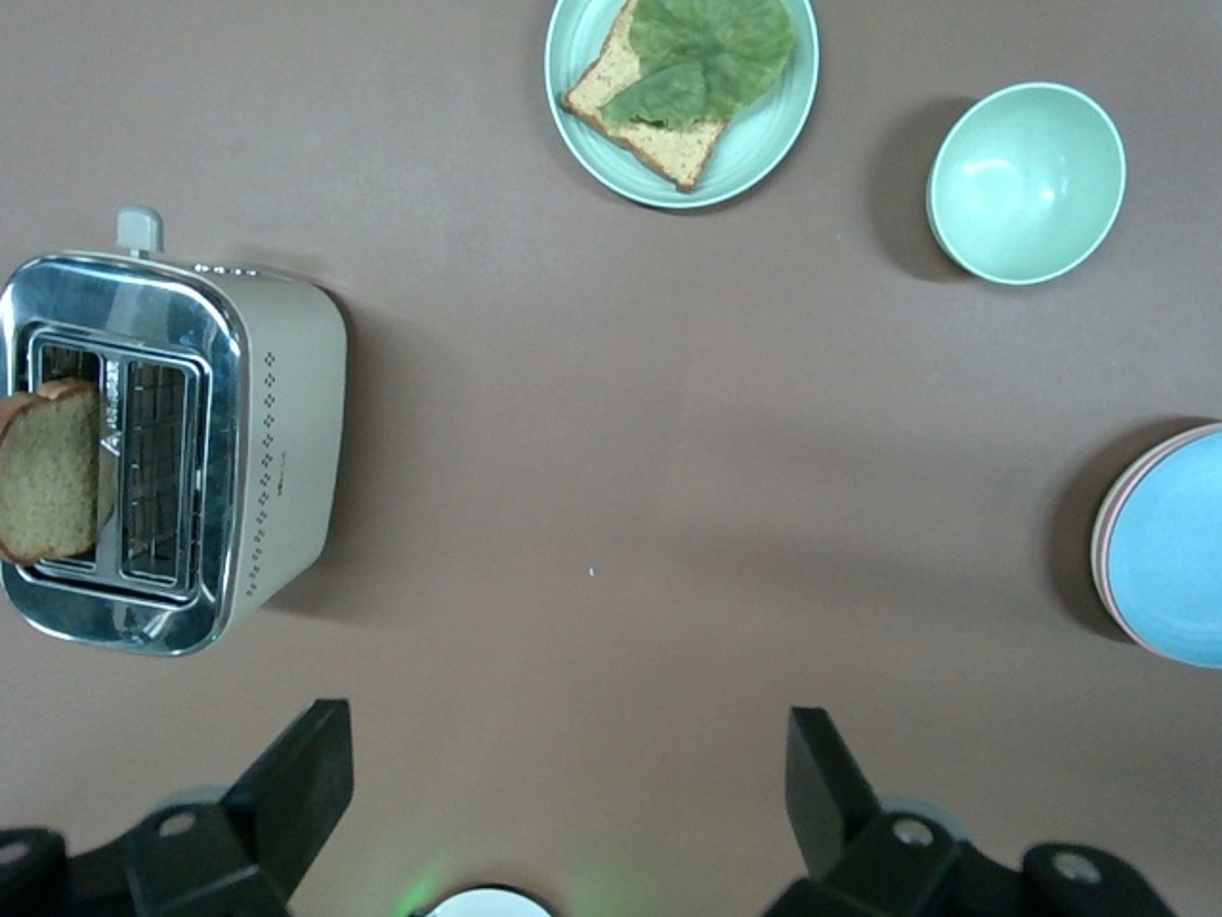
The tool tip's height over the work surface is 45.8 cm.
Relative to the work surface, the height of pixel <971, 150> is 2.0 cm.
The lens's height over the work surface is 60.6 cm.
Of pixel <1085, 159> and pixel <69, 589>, pixel <1085, 159> is lower.
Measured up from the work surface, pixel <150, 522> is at 15.8 cm.
